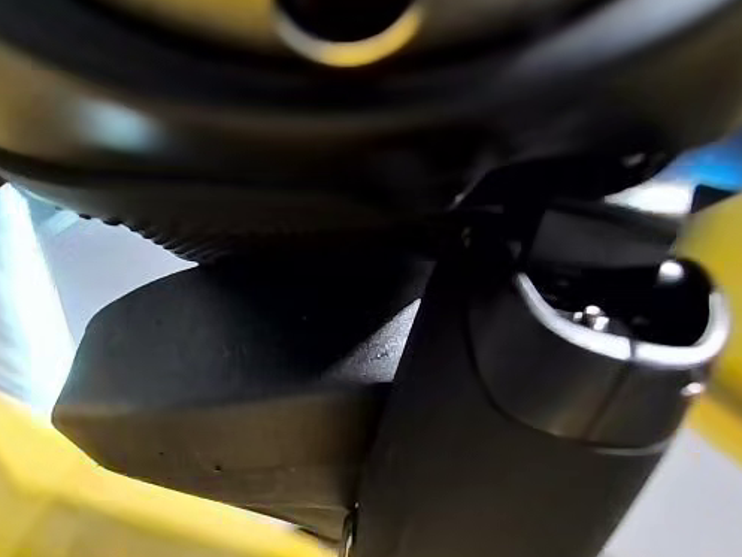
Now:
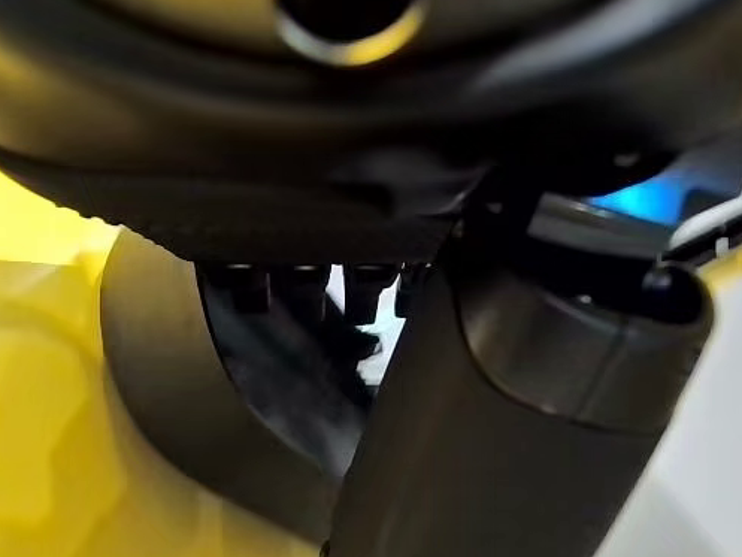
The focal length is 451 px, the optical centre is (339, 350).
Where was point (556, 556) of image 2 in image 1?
on the gripper
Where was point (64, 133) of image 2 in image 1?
on the gripper
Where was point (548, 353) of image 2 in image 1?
on the gripper
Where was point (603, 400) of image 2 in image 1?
on the gripper
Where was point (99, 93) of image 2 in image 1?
on the gripper
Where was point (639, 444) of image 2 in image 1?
on the gripper
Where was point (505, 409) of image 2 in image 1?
on the gripper
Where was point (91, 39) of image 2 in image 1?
on the gripper
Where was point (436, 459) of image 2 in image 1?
on the gripper
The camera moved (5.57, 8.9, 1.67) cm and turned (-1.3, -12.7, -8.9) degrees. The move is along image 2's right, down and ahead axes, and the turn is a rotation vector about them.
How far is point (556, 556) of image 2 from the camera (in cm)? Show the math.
Match in image 1: it moves with the camera, so can't triangulate
Depth by eye ~ 6.2 cm
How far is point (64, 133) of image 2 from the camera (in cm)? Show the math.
Match in image 1: it moves with the camera, so can't triangulate
Depth by eye ~ 5.2 cm
